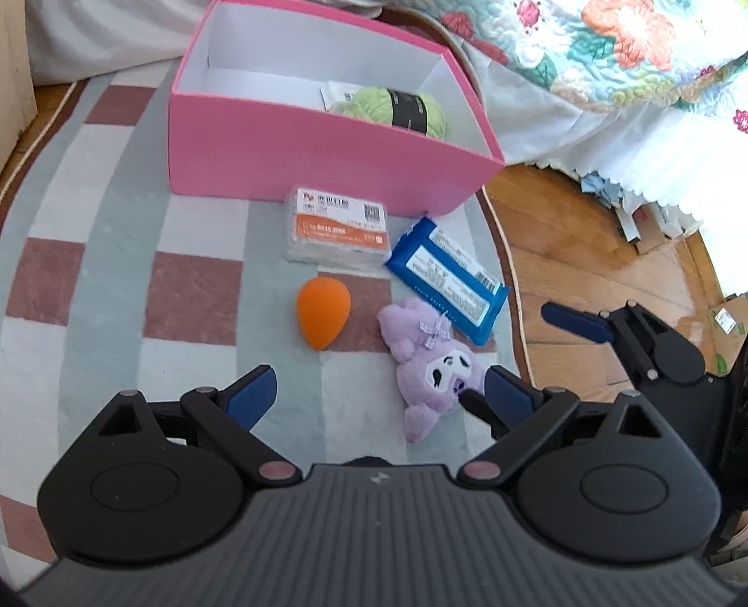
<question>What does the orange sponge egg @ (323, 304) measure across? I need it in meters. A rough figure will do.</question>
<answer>0.04</answer>
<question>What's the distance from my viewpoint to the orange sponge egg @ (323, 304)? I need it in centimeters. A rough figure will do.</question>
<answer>24</answer>
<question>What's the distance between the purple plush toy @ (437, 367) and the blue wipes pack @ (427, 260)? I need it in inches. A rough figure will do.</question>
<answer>4</answer>
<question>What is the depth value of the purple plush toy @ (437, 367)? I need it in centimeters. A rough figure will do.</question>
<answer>26</answer>
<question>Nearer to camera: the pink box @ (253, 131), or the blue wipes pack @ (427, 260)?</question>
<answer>pink box</answer>
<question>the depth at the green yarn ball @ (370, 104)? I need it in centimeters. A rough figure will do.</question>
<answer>31</answer>
